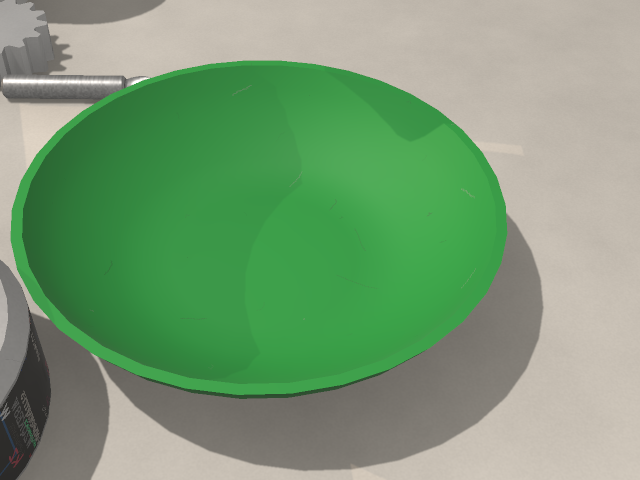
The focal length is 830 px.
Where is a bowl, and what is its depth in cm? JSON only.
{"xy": [258, 228], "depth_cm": 26.3}
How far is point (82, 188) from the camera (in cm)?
25.3
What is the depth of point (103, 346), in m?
0.195
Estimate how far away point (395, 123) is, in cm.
27.5
